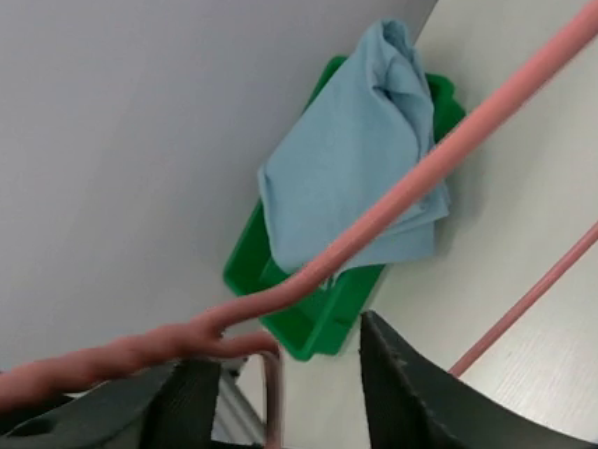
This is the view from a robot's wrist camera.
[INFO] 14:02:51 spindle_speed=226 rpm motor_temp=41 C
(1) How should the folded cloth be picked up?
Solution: Pinch a raised fold gently, then lift.
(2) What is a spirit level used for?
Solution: It is used to check whether a surface is level or upright.
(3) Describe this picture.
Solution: A folded light blue cloth lies in a green container on a pale surface, seen past dark gripper fingers and reddish-pink cords or cables.
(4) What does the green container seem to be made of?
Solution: It seems to be made of plastic.
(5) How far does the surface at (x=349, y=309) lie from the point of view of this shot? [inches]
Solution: 26.2
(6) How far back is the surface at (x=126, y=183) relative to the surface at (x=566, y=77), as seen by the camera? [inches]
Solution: 6.0
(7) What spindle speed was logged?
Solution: 226 rpm
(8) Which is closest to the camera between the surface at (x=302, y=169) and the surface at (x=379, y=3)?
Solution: surface at (x=302, y=169)
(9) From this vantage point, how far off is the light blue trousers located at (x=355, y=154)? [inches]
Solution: 24.0
